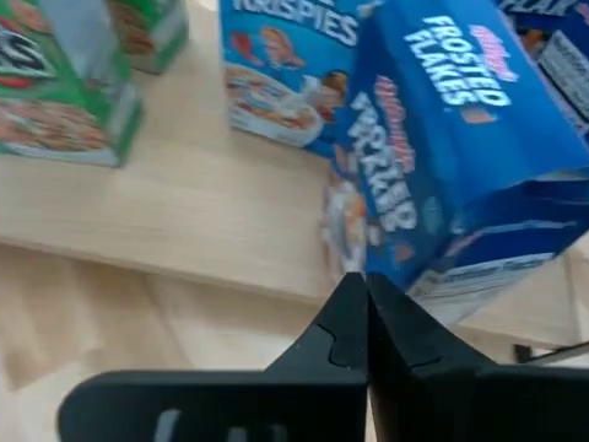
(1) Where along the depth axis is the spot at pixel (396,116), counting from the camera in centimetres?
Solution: Approximately 10.2 cm
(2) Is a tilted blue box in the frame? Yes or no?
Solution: Yes
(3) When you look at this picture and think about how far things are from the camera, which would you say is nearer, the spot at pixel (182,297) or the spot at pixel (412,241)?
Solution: The spot at pixel (412,241)
